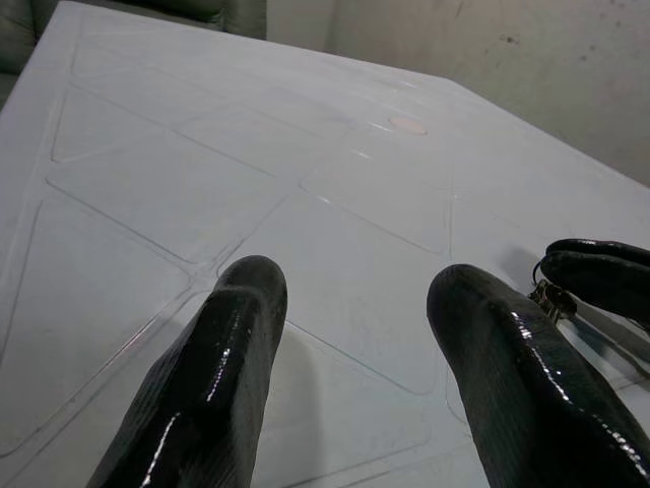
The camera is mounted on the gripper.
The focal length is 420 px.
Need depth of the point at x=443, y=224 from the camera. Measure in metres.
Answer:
roughly 0.282 m
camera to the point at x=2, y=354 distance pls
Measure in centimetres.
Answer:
roughly 12.3 cm
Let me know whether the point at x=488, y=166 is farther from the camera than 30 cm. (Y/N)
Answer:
Y
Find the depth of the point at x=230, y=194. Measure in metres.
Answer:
roughly 0.244 m
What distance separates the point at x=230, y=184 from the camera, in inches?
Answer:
roughly 10.0 in
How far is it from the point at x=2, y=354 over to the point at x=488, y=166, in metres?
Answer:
roughly 0.420 m
